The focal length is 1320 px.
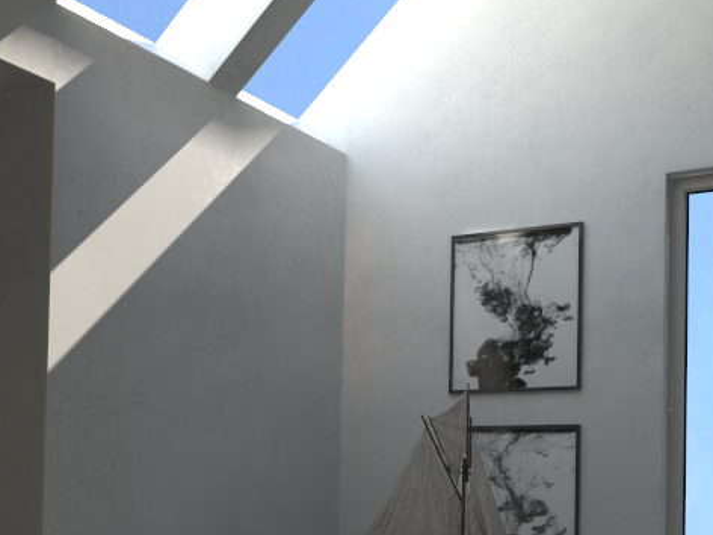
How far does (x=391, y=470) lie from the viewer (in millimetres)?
5070

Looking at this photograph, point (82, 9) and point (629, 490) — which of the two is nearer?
point (82, 9)

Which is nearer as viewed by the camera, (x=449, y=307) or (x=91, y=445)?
(x=91, y=445)

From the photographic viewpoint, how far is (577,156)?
197 inches

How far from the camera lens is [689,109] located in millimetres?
4854

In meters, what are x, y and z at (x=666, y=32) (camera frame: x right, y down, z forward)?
(1.01, -0.76, 4.94)

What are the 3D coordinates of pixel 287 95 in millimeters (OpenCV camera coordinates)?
(-693, -1722, 14026)

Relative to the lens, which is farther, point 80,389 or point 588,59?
point 588,59

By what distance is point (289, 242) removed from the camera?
194 inches

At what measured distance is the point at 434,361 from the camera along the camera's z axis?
16.7ft

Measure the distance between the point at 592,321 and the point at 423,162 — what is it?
89 centimetres

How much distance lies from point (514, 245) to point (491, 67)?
2.20 ft

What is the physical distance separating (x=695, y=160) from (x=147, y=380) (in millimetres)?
1992

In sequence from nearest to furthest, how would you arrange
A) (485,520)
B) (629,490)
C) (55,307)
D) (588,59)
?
(55,307), (485,520), (629,490), (588,59)

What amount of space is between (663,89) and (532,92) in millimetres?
446

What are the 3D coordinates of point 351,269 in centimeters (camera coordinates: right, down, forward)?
(-2, 1, 530)

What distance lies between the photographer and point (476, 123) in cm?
518

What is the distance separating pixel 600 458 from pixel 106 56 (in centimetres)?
214

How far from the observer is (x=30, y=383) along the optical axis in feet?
12.0

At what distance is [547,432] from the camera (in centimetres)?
484

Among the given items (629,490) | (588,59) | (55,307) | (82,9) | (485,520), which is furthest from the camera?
(588,59)

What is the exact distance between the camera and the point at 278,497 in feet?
15.5

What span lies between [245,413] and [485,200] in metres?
1.23
